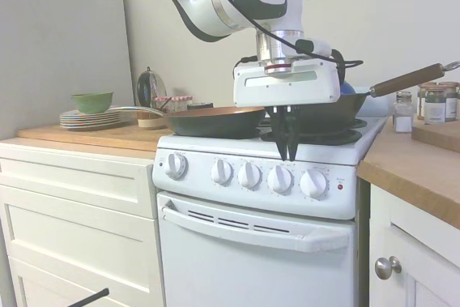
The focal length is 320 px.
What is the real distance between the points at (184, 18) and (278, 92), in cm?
20.8
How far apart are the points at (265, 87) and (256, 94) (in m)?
0.02
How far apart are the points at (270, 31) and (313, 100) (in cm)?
13.9
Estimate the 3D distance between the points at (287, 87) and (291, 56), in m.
0.06
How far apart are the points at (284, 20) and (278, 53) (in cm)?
5.6
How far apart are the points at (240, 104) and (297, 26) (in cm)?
17.7
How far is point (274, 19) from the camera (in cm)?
51.5
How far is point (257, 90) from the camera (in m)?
0.58
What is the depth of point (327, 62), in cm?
51.0
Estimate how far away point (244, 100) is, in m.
0.60
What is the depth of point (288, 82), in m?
0.55
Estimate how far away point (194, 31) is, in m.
0.56
